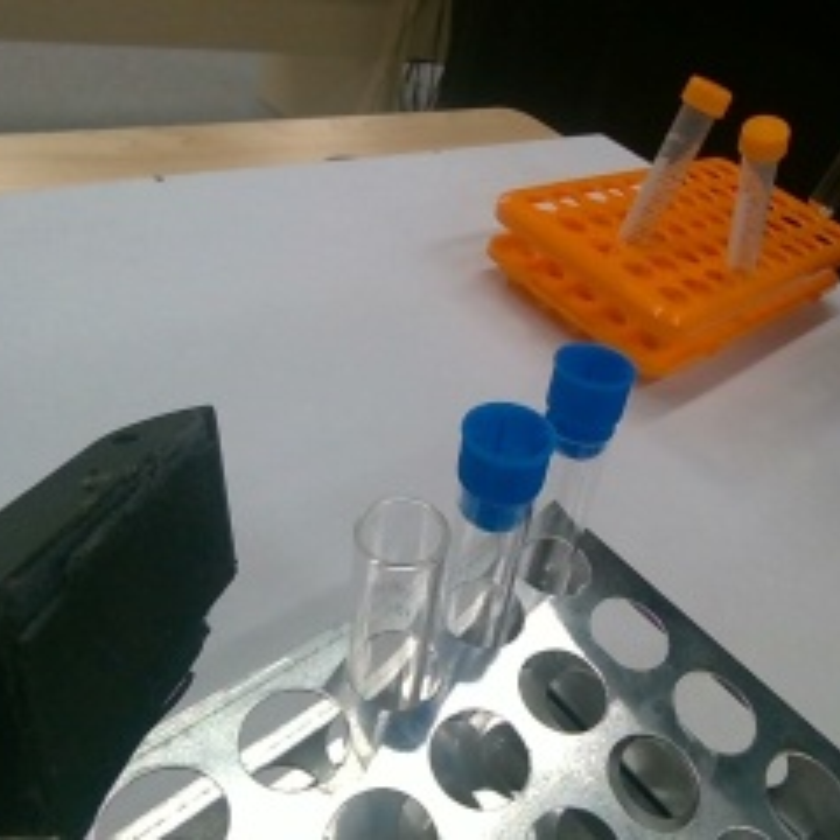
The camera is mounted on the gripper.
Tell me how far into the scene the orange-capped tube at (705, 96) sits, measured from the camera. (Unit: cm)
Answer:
34.7 centimeters.
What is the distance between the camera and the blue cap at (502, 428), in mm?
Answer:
132 millimeters.
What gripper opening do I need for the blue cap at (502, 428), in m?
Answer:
0.014 meters.
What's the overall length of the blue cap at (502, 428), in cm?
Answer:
2.2 centimeters.
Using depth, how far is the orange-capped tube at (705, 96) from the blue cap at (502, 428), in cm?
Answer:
27.6 centimeters.
